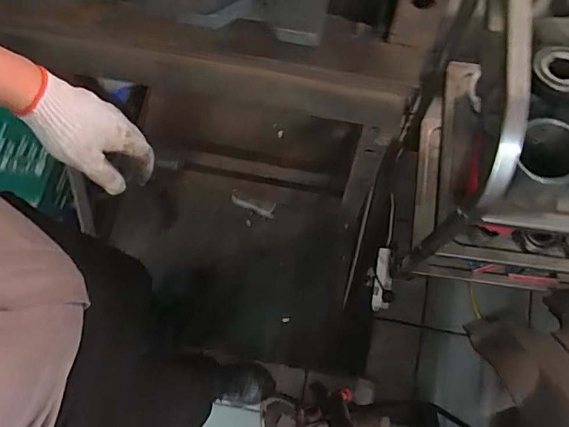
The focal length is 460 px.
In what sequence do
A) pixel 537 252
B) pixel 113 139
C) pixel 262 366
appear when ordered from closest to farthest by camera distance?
pixel 113 139
pixel 537 252
pixel 262 366

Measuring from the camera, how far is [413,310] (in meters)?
1.302

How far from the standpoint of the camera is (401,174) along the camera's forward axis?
134.0cm

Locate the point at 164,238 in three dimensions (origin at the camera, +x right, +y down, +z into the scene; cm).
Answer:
(-35.5, 7.3, 137.8)

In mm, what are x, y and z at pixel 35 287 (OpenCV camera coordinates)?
(-172, 51, 326)

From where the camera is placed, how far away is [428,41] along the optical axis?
20.42 inches

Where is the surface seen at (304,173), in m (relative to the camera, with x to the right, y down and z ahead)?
(0.059, -0.118, 1.333)

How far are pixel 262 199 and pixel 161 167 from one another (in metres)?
0.306

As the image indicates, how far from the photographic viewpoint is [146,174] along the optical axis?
0.560 metres

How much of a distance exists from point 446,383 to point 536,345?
40.3 cm

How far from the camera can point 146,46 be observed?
0.654m

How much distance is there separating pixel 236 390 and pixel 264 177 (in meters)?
0.587

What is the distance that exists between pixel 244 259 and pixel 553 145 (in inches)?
37.29

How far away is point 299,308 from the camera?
133.1 centimetres

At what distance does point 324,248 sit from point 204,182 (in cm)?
40.0

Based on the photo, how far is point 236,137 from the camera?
4.800ft

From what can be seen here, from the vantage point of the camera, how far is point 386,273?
130.6 cm

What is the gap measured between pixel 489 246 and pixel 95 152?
29.57 inches

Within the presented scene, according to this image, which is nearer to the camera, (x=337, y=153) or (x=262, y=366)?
(x=262, y=366)

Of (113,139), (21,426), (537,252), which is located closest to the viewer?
(21,426)

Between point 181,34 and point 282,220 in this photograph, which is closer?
point 181,34

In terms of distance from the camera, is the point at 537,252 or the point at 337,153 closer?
the point at 537,252

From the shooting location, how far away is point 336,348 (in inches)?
50.47
